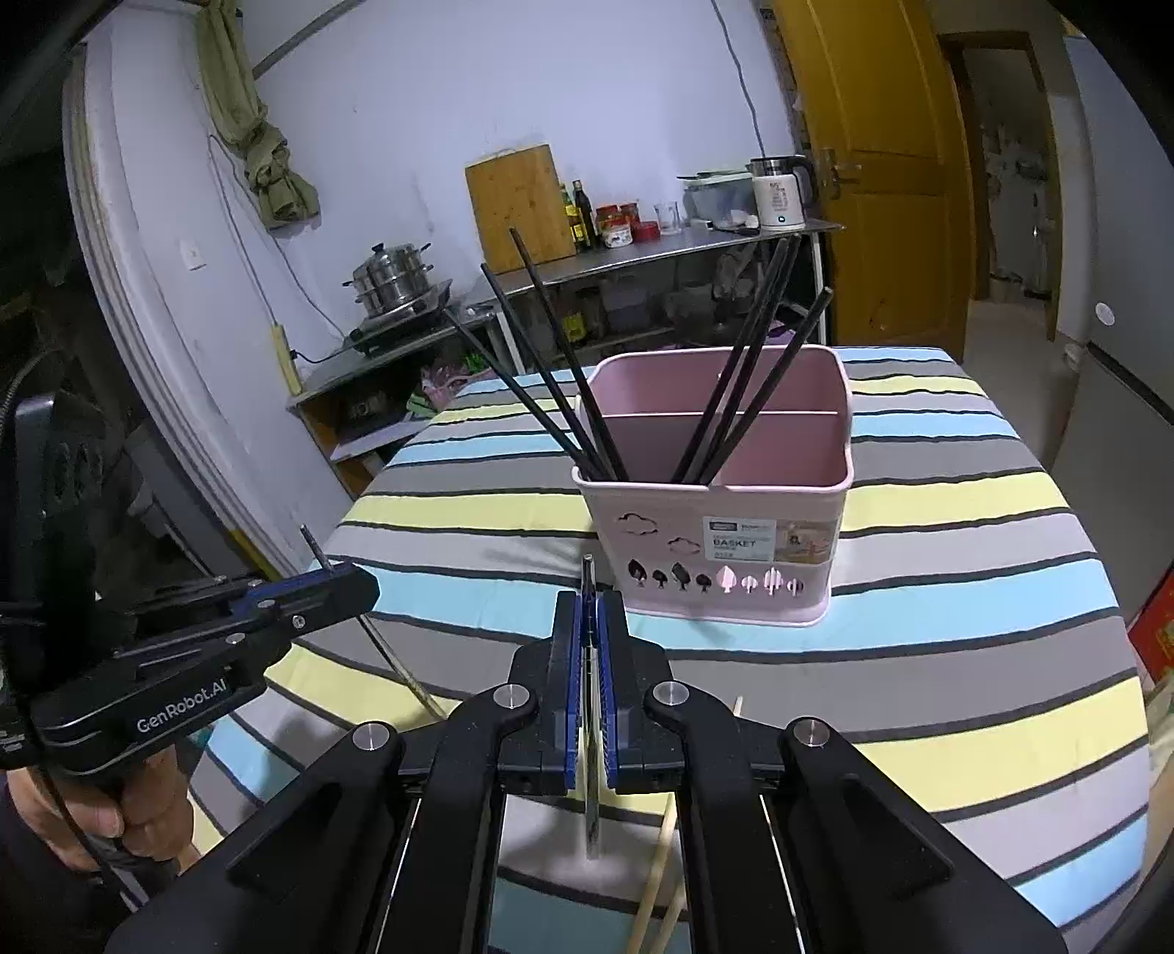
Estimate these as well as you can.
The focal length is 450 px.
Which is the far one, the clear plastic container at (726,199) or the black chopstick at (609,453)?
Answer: clear plastic container
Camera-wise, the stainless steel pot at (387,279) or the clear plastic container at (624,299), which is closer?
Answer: stainless steel pot
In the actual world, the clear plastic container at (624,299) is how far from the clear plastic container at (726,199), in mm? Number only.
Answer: 521
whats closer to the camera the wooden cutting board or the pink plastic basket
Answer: pink plastic basket
